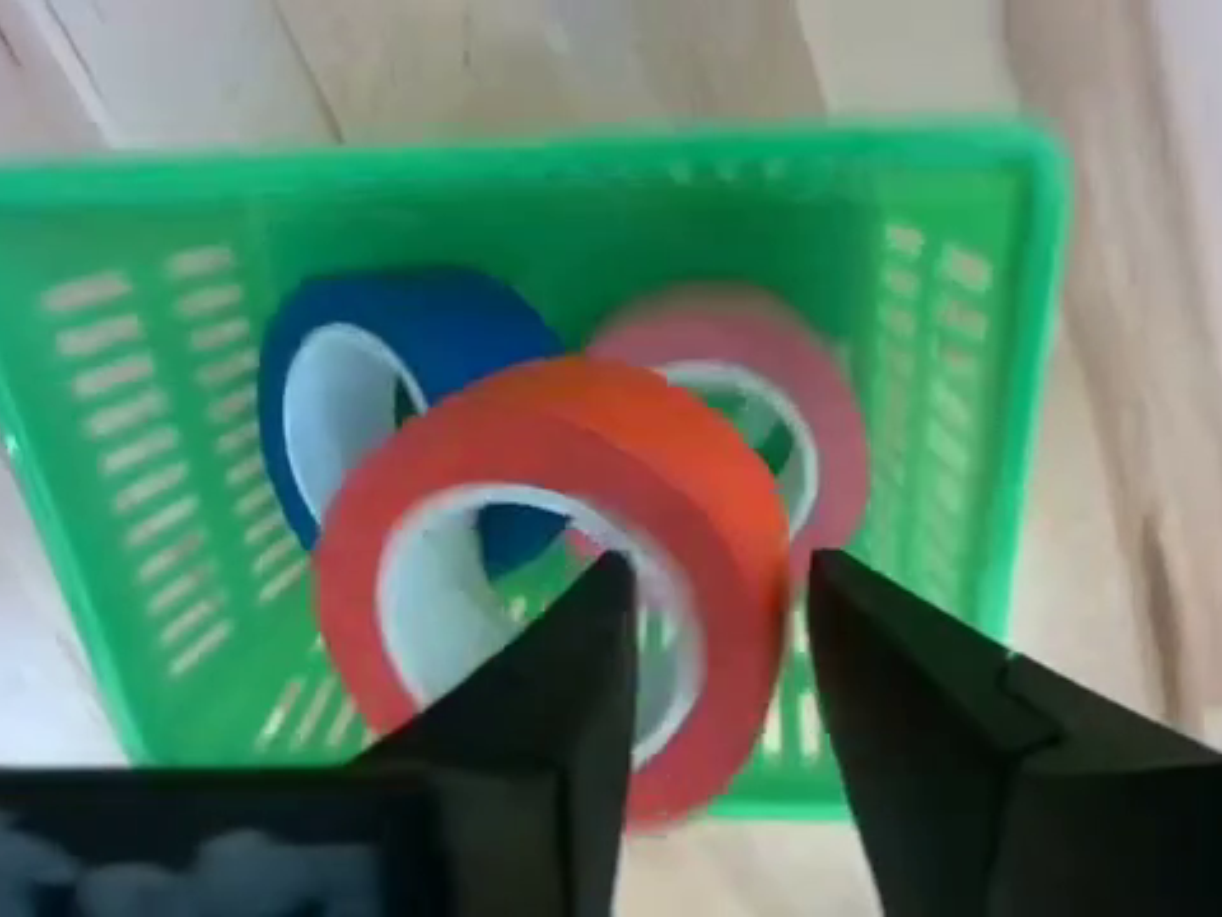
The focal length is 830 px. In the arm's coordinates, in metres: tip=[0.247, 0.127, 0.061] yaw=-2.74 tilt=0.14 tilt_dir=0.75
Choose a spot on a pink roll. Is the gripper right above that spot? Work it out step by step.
Pink roll: pixel (775, 401)
Going straight down, the gripper lands at: (744, 600)
Gap right in the image ≈ 0.002 m
Gap up in the image ≈ 0.011 m
Image right, in the arm's axes = (cos(yaw), sin(yaw)) = (cos(-2.74), sin(-2.74)) = (-0.920, -0.391)
Image up, in the arm's axes = (-sin(yaw), cos(yaw)) = (0.391, -0.920)
Move = gap right · image right + gap up · image up = 0.002 · (-0.920, -0.391) + 0.011 · (0.391, -0.920) = (0.002, -0.011) m
Target = tip + move = (0.247, 0.127) + (0.002, -0.011) = (0.249, 0.116) m
Length of the move = √(0.002² + (-0.011)²) = 0.011 m
Lined up (within 0.02 m)? 0.011 < 0.02, so yes
